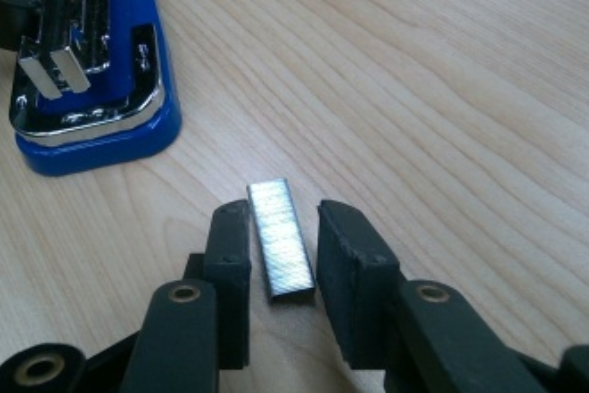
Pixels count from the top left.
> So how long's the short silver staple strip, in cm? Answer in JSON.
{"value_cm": 3.2}
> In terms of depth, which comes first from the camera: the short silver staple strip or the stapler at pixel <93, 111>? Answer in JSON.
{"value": "short silver staple strip"}
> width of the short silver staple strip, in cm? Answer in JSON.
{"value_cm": 1.0}
